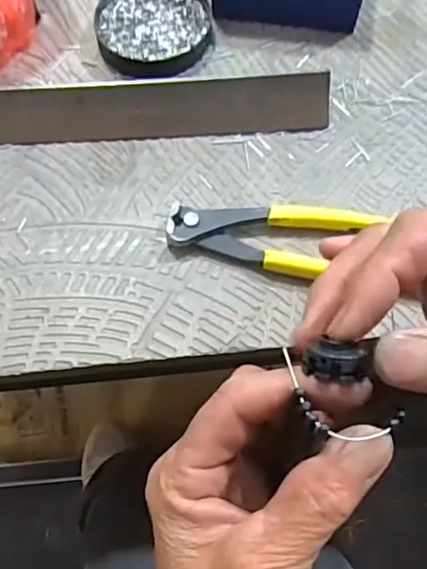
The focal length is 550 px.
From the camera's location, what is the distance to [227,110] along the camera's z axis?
0.396m

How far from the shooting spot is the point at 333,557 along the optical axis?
1.532 ft

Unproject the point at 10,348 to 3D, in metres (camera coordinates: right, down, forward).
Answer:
(-0.120, 0.038, 0.319)

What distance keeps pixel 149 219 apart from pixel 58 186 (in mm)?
67

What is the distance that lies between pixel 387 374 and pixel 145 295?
0.202 meters

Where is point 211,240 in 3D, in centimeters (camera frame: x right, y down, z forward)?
(-0.2, -2.7, 34.6)

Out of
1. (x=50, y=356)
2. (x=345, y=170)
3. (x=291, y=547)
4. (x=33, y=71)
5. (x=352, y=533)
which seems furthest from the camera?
(x=352, y=533)

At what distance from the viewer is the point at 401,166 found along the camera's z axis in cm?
38.5

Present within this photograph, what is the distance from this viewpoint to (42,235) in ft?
1.166

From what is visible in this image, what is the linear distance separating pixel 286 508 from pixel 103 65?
366 mm

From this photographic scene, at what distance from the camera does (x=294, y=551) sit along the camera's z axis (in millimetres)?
155

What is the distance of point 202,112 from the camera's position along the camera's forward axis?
0.395 metres

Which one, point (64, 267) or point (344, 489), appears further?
point (64, 267)

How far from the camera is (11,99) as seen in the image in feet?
1.260

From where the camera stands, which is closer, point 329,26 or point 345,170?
point 345,170

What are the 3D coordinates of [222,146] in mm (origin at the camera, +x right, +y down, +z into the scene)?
(5, -93, 389)

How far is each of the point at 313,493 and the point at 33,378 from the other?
0.208 meters

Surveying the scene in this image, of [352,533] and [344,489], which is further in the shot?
[352,533]

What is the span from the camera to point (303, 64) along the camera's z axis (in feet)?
1.395

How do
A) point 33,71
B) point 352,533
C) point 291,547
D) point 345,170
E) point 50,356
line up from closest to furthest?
point 291,547
point 50,356
point 345,170
point 33,71
point 352,533

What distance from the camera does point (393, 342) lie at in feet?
0.514

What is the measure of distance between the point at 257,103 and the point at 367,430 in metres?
0.287

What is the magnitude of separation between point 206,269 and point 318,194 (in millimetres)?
91
